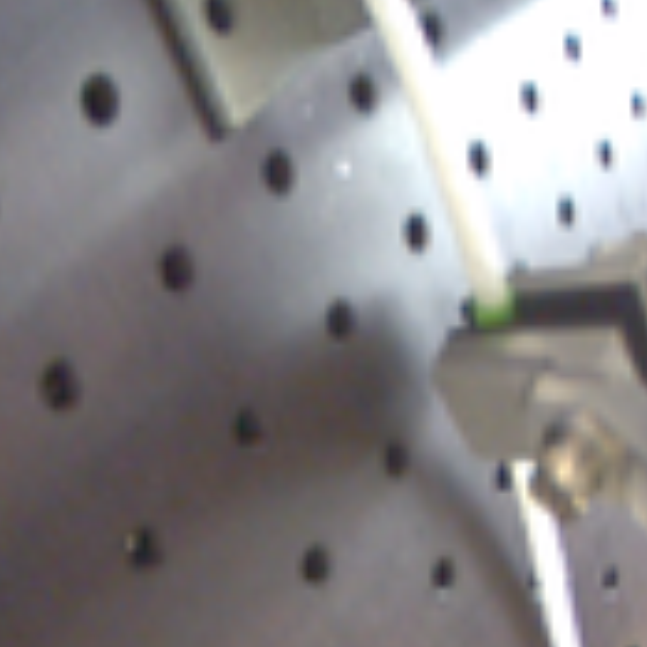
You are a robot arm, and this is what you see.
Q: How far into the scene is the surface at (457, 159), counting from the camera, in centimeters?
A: About 13.5 centimeters.
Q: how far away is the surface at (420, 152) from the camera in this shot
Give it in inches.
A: 6.4 inches.
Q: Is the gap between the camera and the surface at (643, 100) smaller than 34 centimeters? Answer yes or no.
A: yes
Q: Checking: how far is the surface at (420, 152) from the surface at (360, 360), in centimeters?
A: Roughly 3.6 centimeters in a straight line.
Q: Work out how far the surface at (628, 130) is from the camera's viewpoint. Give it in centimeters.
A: Estimated at 21.2 centimeters.
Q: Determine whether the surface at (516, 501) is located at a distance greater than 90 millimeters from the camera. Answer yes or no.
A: yes
